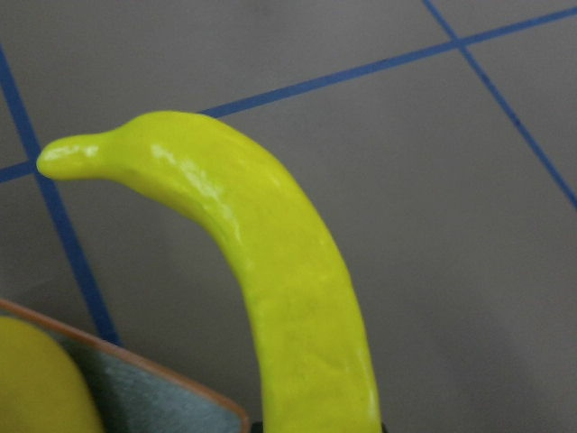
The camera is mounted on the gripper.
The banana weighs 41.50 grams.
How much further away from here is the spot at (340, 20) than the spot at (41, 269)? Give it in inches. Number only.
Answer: 4.2
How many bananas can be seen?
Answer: There is one banana in view.
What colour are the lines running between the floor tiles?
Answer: The lines between the floor tiles are blue.
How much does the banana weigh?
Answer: The banana weighs 41.50 grams.
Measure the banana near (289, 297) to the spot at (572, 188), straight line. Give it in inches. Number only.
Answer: 13.5
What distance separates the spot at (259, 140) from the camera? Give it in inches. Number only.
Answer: 12.3
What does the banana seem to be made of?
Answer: The banana seems to be made of shiny plastic.
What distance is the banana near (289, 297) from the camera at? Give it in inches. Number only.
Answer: 3.9
